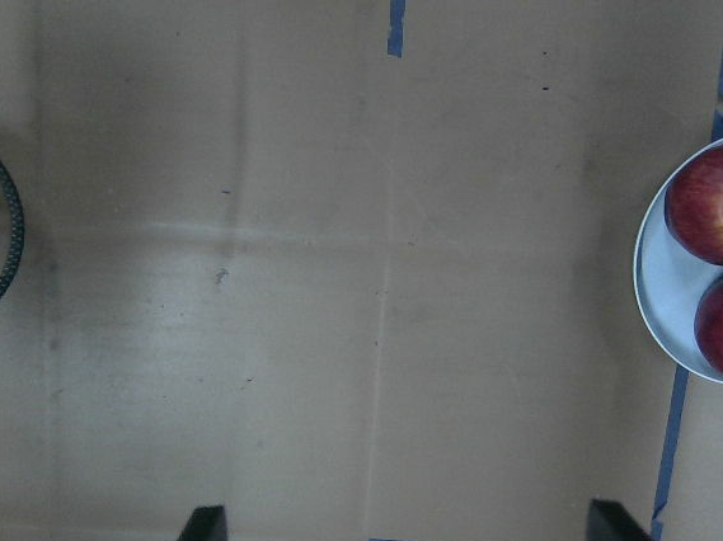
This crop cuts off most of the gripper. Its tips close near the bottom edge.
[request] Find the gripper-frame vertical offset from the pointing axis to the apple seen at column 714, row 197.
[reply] It's 103 millimeters up in the gripper's frame.
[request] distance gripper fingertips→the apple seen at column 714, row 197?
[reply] Estimated at 310 millimeters.
